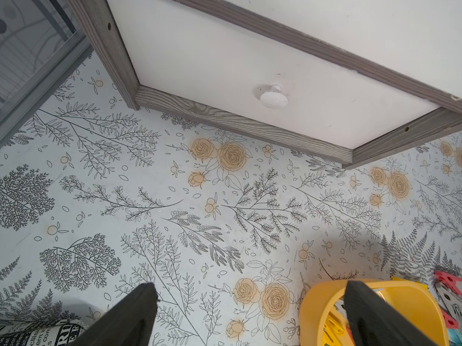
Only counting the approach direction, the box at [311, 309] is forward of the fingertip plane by 7.7 cm.
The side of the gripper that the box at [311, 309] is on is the right.
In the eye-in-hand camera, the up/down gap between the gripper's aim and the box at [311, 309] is 14.0 cm down.
